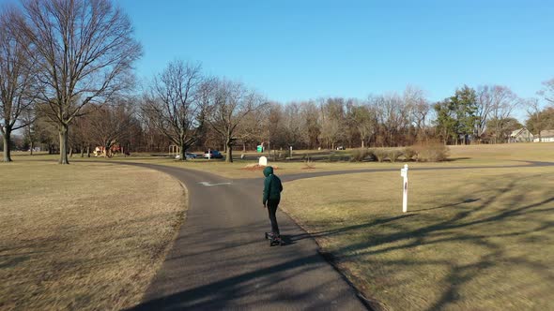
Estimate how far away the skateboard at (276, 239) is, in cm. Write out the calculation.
Opposite edges: (265, 238), (283, 238)
Actual span ≈ 31.3 cm
Span in pixels = 283 - 265 = 18 px
Focal length ≈ 350 px
Depth = focal length · actual span / span in pixels = 350 · 31.3 / 18 = 608.6 cm
